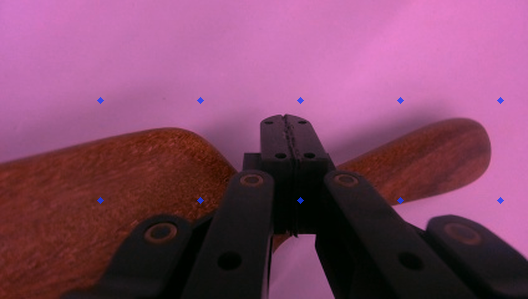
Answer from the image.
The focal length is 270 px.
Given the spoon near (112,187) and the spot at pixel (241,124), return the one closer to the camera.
Weighing the spoon near (112,187) against the spot at pixel (241,124) for camera distance, the nearer is the spoon near (112,187).
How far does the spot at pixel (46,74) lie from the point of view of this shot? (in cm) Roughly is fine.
The spot at pixel (46,74) appears at a camera distance of 11 centimeters.
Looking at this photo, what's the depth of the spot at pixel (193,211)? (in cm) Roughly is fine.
The camera is separated from the spot at pixel (193,211) by 10 centimeters.
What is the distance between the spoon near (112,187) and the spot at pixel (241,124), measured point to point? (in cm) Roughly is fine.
The spoon near (112,187) and the spot at pixel (241,124) sit about 6 centimeters from each other.
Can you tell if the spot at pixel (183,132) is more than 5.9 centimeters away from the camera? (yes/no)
Yes
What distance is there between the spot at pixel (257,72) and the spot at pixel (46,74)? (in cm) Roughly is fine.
The Euclidean distance from the spot at pixel (257,72) to the spot at pixel (46,74) measures 9 centimeters.
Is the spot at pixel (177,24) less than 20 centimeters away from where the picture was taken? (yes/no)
Yes
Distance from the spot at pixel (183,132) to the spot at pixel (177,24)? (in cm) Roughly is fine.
The distance from the spot at pixel (177,24) to the spot at pixel (183,132) is 5 centimeters.
